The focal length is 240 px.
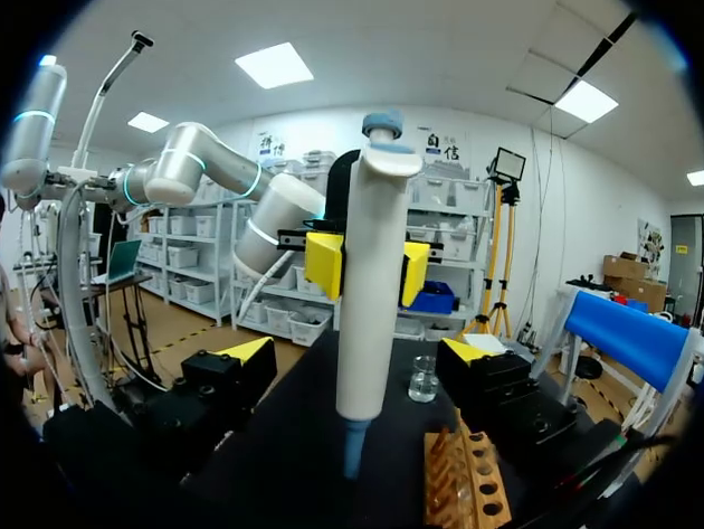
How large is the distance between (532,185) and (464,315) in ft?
5.578

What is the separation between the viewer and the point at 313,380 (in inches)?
18.73

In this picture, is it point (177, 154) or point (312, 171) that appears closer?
point (177, 154)

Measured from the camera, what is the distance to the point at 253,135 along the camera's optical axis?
102.28 inches

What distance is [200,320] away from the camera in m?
2.308

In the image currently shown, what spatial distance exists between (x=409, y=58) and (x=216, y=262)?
2.674 metres

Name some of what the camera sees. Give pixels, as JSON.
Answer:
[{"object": "rack", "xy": [471, 483]}, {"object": "pipette", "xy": [370, 300]}, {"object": "small glass beaker", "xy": [420, 380]}]

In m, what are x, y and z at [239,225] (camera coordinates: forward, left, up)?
(2.433, 1.272, 0.434)

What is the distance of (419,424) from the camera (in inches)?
13.45

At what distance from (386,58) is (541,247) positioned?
8.090 feet

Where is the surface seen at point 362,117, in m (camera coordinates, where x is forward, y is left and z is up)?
(2.286, -0.110, 1.641)

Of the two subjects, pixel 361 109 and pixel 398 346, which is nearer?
pixel 398 346

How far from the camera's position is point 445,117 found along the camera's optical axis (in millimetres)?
2086

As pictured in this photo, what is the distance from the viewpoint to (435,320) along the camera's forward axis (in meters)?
2.195

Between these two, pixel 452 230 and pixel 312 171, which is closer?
pixel 452 230

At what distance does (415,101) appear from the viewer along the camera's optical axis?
205.0 cm

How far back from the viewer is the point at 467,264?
1669 millimetres

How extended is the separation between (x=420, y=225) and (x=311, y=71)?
6.068ft
